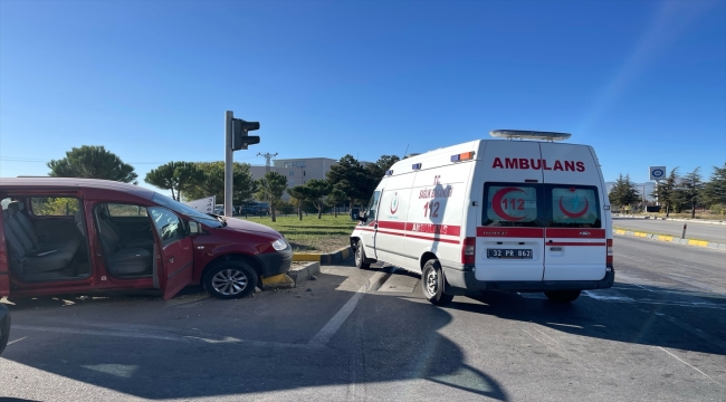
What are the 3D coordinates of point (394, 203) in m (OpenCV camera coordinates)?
(0.63, 0.06, 9.54)

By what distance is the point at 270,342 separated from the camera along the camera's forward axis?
5.53 m

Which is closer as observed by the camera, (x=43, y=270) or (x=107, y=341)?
(x=107, y=341)

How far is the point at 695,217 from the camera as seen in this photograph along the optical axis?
52594mm

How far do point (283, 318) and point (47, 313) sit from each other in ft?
10.7

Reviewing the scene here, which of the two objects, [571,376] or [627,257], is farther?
[627,257]

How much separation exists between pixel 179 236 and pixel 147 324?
55.7 inches

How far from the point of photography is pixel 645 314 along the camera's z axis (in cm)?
722

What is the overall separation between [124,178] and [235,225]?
68.0 feet

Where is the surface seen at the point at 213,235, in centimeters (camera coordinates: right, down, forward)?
(-230, 52, 745)

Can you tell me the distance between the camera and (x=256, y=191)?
125 feet

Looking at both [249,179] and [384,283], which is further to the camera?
[249,179]

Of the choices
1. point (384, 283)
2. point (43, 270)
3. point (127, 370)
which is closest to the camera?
point (127, 370)

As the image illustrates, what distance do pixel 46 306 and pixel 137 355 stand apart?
2.99m

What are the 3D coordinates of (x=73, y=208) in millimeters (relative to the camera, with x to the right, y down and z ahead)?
(-4920, 123, 8211)

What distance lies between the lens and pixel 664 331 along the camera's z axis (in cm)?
631

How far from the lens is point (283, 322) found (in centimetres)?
639

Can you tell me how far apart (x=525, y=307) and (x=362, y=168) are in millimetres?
32935

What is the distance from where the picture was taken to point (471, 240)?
6.58 metres

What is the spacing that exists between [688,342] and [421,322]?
3207mm

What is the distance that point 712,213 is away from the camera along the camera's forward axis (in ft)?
193

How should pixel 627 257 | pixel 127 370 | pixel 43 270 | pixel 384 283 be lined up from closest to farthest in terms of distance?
1. pixel 127 370
2. pixel 43 270
3. pixel 384 283
4. pixel 627 257

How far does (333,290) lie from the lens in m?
8.52
